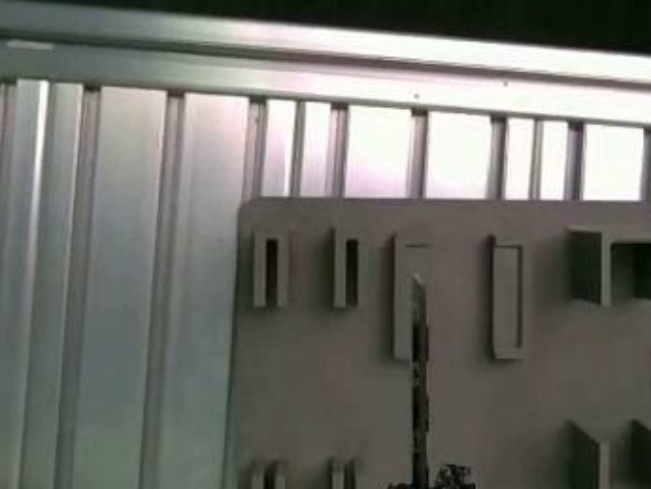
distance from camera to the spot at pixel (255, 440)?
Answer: 36.2 cm
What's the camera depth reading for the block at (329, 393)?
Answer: 36.1 cm
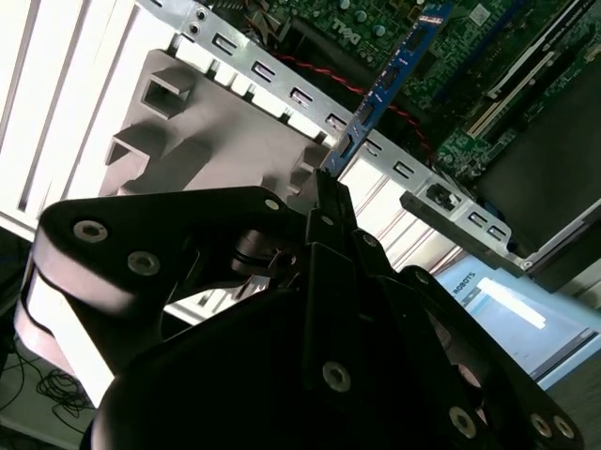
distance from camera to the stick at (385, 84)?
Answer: 15.3 cm
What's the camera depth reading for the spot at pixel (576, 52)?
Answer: 30.0 cm
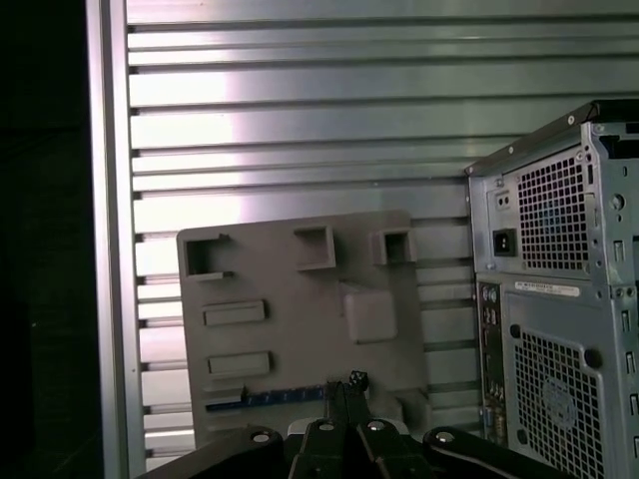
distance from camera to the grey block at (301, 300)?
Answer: 36.3 cm
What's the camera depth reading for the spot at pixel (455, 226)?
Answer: 38.1 cm
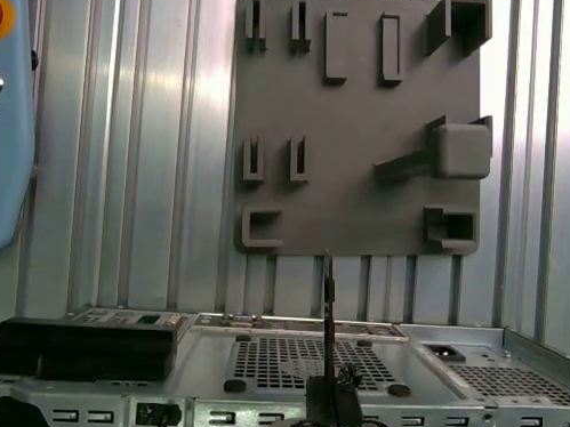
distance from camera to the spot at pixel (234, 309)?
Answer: 37.3 cm
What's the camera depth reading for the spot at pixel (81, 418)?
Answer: 20.2 cm
